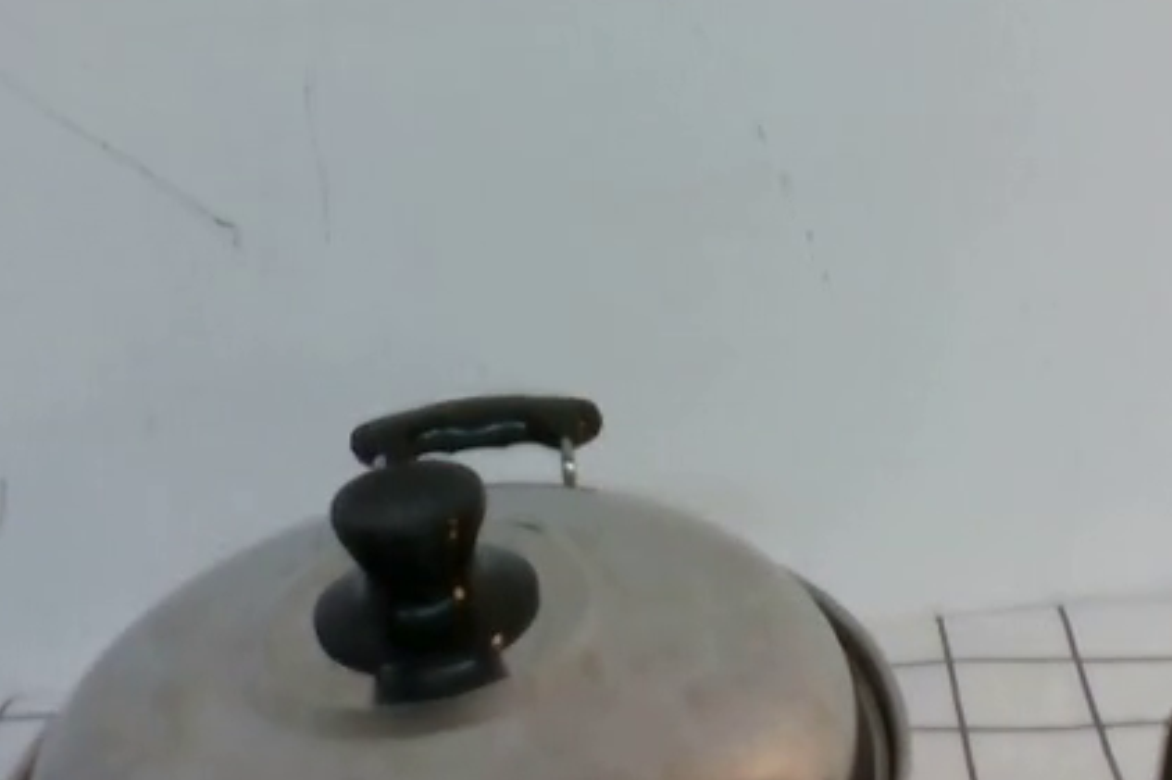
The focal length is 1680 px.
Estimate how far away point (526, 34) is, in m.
0.58
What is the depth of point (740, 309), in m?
0.62
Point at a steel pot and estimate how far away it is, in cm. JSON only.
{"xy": [506, 739], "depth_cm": 36.2}
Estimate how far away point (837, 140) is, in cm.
59.3
